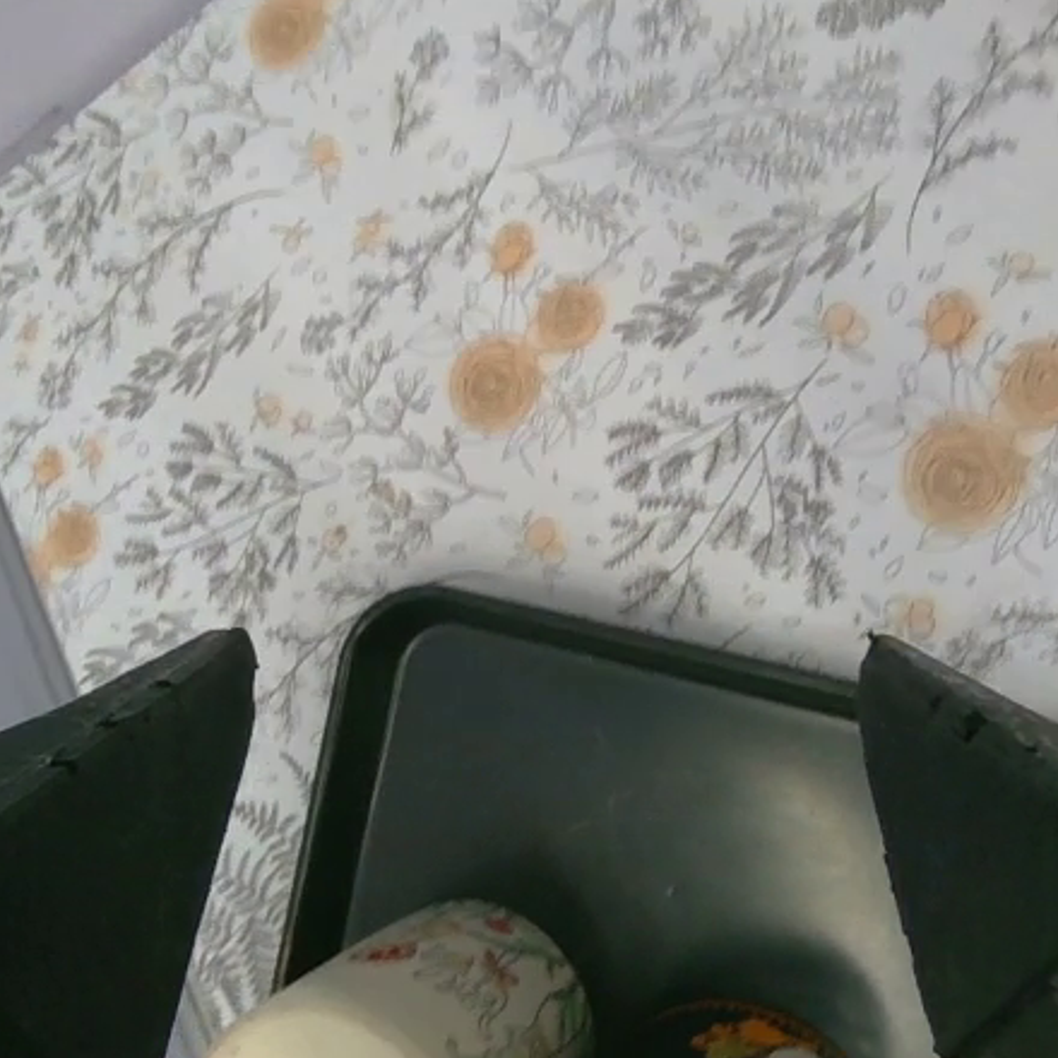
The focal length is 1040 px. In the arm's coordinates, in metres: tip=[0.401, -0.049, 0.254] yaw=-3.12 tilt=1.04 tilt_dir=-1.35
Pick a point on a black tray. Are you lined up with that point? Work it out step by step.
Black tray: pixel (597, 775)
Going straight down, the gripper lands at: (759, 656)
Error right in the image ≈ -0.065 m
Error up in the image ≈ -0.045 m
Image right, in the arm's axes = (cos(yaw), sin(yaw)) = (cos(-3.12), sin(-3.12)) = (-1.000, -0.022)
Image up, in the arm's axes = (-sin(yaw), cos(yaw)) = (0.022, -1.000)
Move = error right × image right + error up × image up = -0.065 × (-1.000, -0.022) + (-0.045) × (0.022, -1.000) = (0.064, 0.046) m
Target = tip + move = (0.401, -0.049) + (0.064, 0.046) = (0.465, -0.003) m
Distance to move = √(0.064² + 0.046²) = 0.079 m
Lined up (within 0.02 m)? 0.079 ≥ 0.02, so no
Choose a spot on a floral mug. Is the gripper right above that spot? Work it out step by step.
Floral mug: pixel (441, 1006)
Going straight down, the gripper lands at: (759, 656)
Error right in the image ≈ -0.091 m
Error up in the image ≈ -0.107 m
Image right, in the arm's axes = (cos(yaw), sin(yaw)) = (cos(-3.12), sin(-3.12)) = (-1.000, -0.022)
Image up, in the arm's axes = (-sin(yaw), cos(yaw)) = (0.022, -1.000)
Move = error right × image right + error up × image up = -0.091 × (-1.000, -0.022) + (-0.107) × (0.022, -1.000) = (0.089, 0.109) m
Target = tip + move = (0.401, -0.049) + (0.089, 0.109) = (0.490, 0.060) m
Distance to move = √(0.089² + 0.109²) = 0.141 m
Lined up (within 0.02 m)? 0.141 ≥ 0.02, so no
